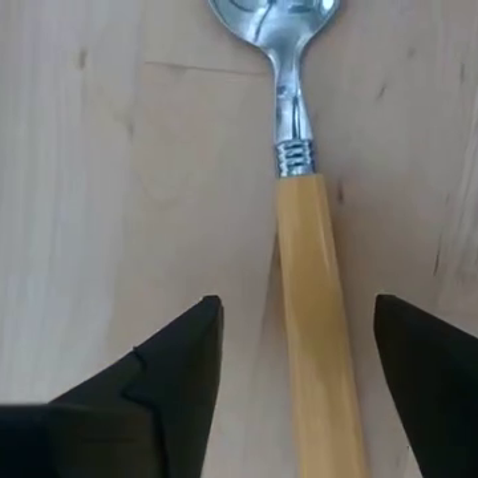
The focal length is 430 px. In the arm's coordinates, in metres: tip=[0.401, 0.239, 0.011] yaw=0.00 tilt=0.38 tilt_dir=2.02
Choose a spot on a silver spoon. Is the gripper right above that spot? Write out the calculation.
Silver spoon: at (303, 252)
Going straight down, the gripper lands at: (304, 315)
Offset right in the image ≈ 0.000 m
Offset up in the image ≈ 0.016 m
Image right, in the arm's axes = (cos(yaw), sin(yaw)) = (cos(0.00), sin(0.00)) = (1.000, 0.000)
Image up, in the arm's axes = (-sin(yaw), cos(yaw)) = (0.000, 1.000)
Move = offset right · image right + offset up · image up = 0.000 · (1.000, 0.000) + 0.016 · (0.000, 1.000) = (0.000, 0.016) m
New position = tip + move = (0.401, 0.239) + (0.000, 0.016) = (0.401, 0.255) m
Length of the move = √(0.000² + 0.016²) = 0.016 m
Lined up (within 0.02 m)? 0.016 < 0.02, so yes
